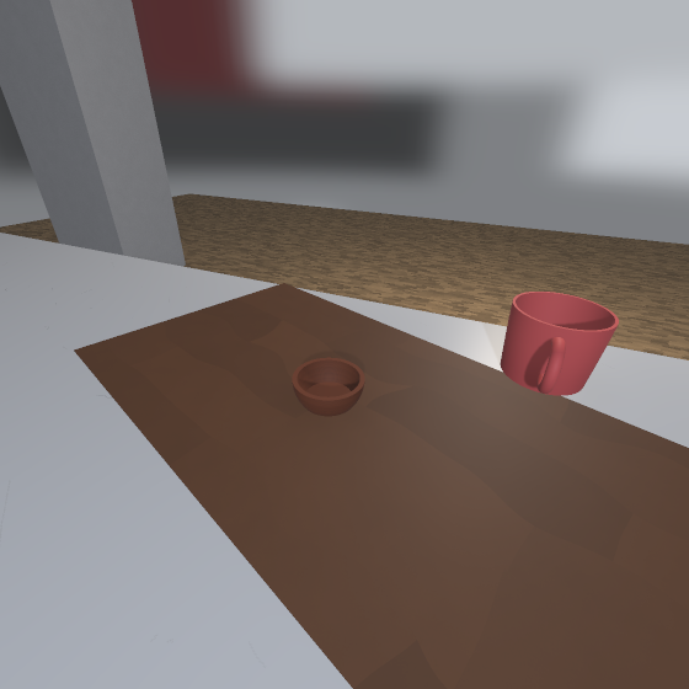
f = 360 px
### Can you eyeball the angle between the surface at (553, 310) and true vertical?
3 degrees

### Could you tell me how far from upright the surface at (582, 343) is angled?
3 degrees

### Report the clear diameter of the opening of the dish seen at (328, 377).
5 cm

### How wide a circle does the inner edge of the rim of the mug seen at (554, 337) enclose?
8 cm

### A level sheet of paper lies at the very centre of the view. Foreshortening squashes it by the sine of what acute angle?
30 degrees

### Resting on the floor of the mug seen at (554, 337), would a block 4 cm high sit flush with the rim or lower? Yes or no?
yes

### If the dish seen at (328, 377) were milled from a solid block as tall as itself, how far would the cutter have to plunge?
2 cm

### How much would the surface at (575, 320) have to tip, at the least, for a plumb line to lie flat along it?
4 degrees

